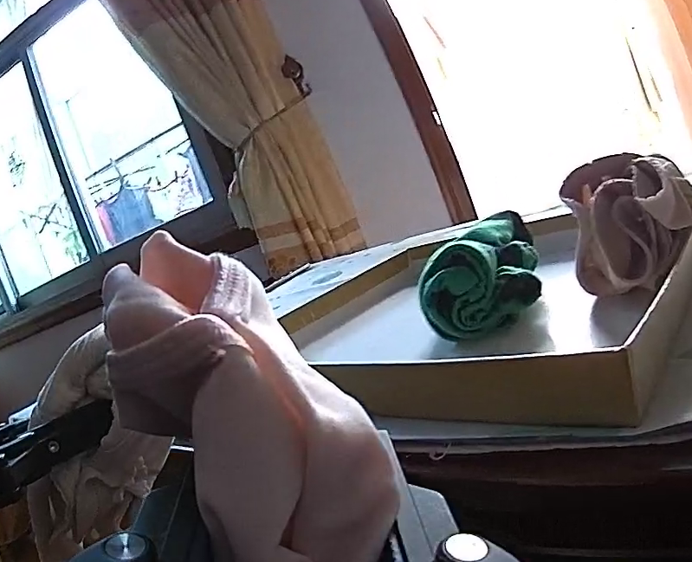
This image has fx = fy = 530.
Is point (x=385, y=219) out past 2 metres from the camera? nope
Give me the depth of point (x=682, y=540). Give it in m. 0.126 metres
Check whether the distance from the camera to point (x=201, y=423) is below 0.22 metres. yep
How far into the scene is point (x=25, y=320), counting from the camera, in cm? 166.1 centimetres
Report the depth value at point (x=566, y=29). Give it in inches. 82.9 inches
